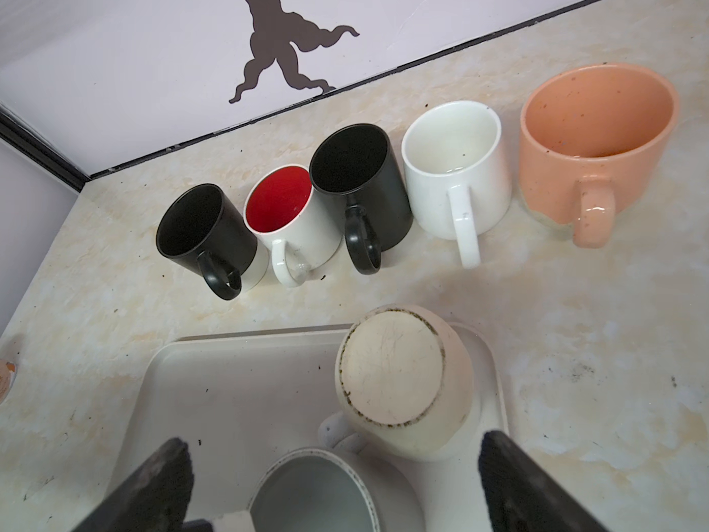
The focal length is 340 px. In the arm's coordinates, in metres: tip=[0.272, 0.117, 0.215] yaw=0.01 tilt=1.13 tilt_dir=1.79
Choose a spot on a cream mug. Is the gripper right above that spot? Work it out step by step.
Cream mug: pixel (403, 368)
Where the gripper would land: (445, 491)
Error right in the image ≈ 0.002 m
Error up in the image ≈ 0.054 m
Image right, in the arm's axes = (cos(yaw), sin(yaw)) = (cos(0.01), sin(0.01)) = (1.000, 0.010)
Image up, in the arm's axes = (-sin(yaw), cos(yaw)) = (-0.010, 1.000)
Move = error right * image right + error up * image up = 0.002 * (1.000, 0.010) + 0.054 * (-0.010, 1.000) = (0.001, 0.054) m
Target = tip + move = (0.272, 0.117) + (0.001, 0.054) = (0.273, 0.171) m
Distance to move = sqrt(0.001^2 + 0.054^2) = 0.054 m
Lined up (within 0.02 m)? 0.054 >= 0.02, so no
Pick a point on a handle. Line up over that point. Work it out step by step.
Handle: pixel (461, 210)
Where the gripper would land: (445, 491)
Error right in the image ≈ 0.058 m
Error up in the image ≈ 0.167 m
Image right, in the arm's axes = (cos(yaw), sin(yaw)) = (cos(0.01), sin(0.01)) = (1.000, 0.010)
Image up, in the arm's axes = (-sin(yaw), cos(yaw)) = (-0.010, 1.000)
Move = error right * image right + error up * image up = 0.058 * (1.000, 0.010) + 0.167 * (-0.010, 1.000) = (0.056, 0.168) m
Target = tip + move = (0.272, 0.117) + (0.056, 0.168) = (0.328, 0.285) m
Distance to move = sqrt(0.056^2 + 0.168^2) = 0.177 m
Lined up to begin with (within 0.02 m)? 0.177 >= 0.02, so no
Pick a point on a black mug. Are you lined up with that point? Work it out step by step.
Black mug: pixel (356, 197)
Where the gripper would land: (445, 491)
Error right in the image ≈ -0.022 m
Error up in the image ≈ 0.198 m
Image right, in the arm's axes = (cos(yaw), sin(yaw)) = (cos(0.01), sin(0.01)) = (1.000, 0.010)
Image up, in the arm's axes = (-sin(yaw), cos(yaw)) = (-0.010, 1.000)
Move = error right * image right + error up * image up = -0.022 * (1.000, 0.010) + 0.198 * (-0.010, 1.000) = (-0.024, 0.198) m
Target = tip + move = (0.272, 0.117) + (-0.024, 0.198) = (0.248, 0.315) m
Distance to move = sqrt((-0.024)^2 + 0.198^2) = 0.199 m
Lined up (within 0.02 m)? 0.199 >= 0.02, so no
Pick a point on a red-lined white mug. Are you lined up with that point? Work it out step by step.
Red-lined white mug: pixel (312, 232)
Where the gripper would land: (445, 491)
Error right in the image ≈ -0.081 m
Error up in the image ≈ 0.205 m
Image right, in the arm's axes = (cos(yaw), sin(yaw)) = (cos(0.01), sin(0.01)) = (1.000, 0.010)
Image up, in the arm's axes = (-sin(yaw), cos(yaw)) = (-0.010, 1.000)
Move = error right * image right + error up * image up = -0.081 * (1.000, 0.010) + 0.205 * (-0.010, 1.000) = (-0.083, 0.204) m
Target = tip + move = (0.272, 0.117) + (-0.083, 0.204) = (0.189, 0.321) m
Distance to move = sqrt((-0.083)^2 + 0.204^2) = 0.220 m
Lined up (within 0.02 m)? 0.220 >= 0.02, so no
